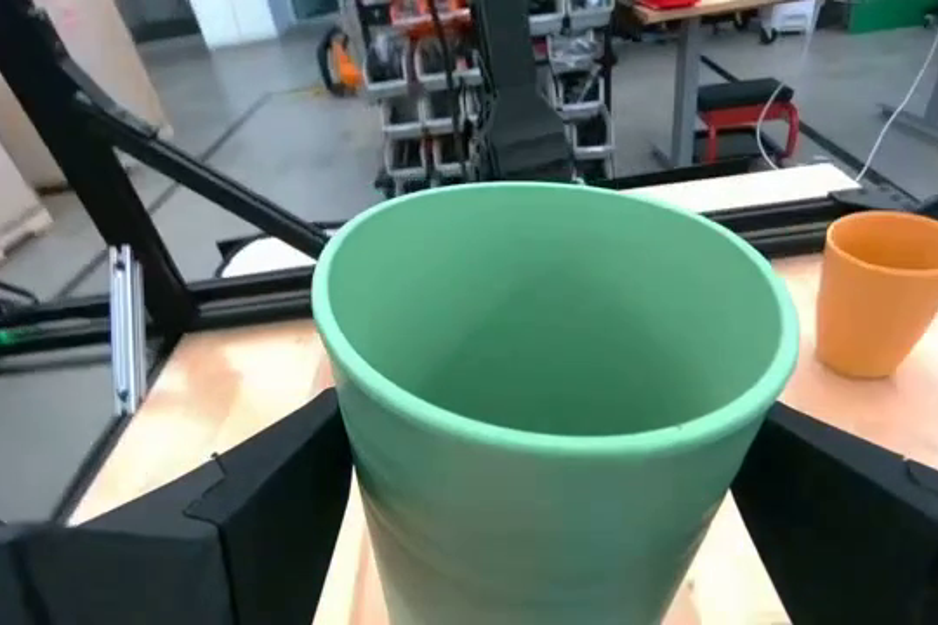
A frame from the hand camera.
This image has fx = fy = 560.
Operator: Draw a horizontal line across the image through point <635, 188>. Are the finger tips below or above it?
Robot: below
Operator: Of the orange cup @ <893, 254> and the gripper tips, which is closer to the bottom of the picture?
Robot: the gripper tips
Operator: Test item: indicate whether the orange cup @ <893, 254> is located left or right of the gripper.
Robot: right
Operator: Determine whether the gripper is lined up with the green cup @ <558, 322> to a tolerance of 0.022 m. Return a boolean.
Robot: true
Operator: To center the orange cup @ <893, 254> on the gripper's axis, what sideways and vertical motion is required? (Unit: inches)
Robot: right: 10.9 in; down: 1.6 in
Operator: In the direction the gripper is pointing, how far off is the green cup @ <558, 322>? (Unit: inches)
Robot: 1.1 in
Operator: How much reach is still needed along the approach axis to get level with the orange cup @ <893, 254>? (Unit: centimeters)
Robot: 28.4 cm
